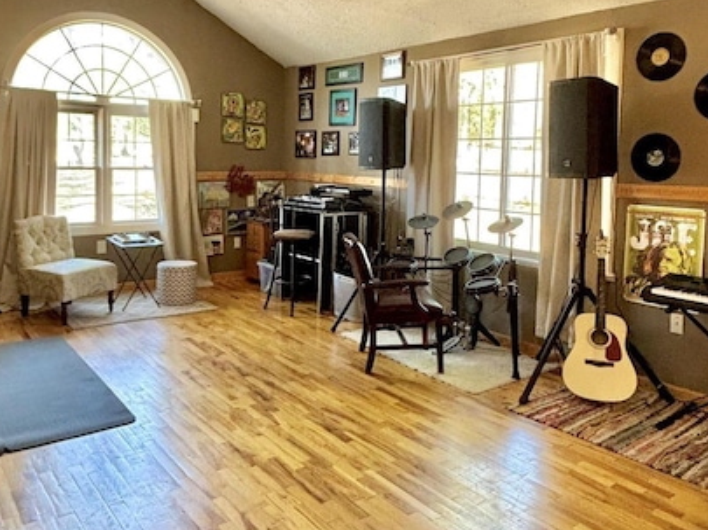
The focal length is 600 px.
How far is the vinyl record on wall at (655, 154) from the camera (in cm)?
364.3
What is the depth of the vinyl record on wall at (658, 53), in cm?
361.4
